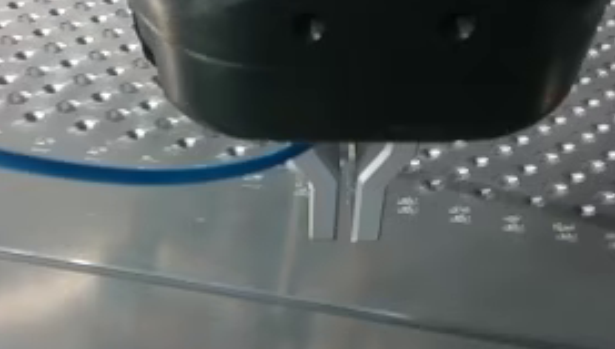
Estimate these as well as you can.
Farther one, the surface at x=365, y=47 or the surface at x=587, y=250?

The surface at x=587, y=250

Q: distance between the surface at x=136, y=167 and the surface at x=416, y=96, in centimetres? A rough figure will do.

18 centimeters

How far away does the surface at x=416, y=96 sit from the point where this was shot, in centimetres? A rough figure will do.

9 centimeters

